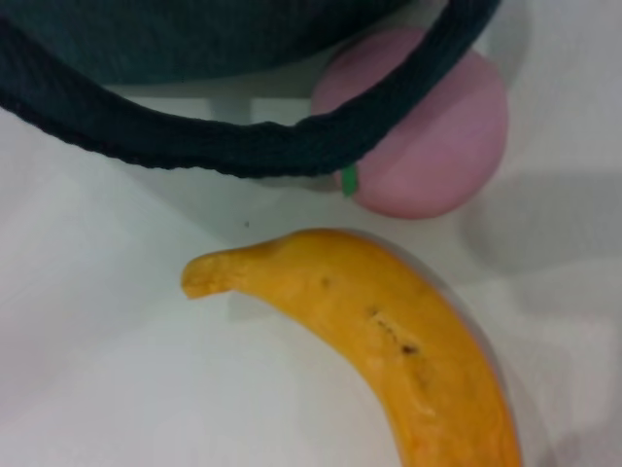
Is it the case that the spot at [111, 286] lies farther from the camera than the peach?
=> Yes
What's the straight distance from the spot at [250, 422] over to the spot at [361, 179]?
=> Approximately 0.088 metres
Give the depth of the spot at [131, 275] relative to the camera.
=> Approximately 0.215 metres
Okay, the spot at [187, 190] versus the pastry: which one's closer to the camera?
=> Not in view
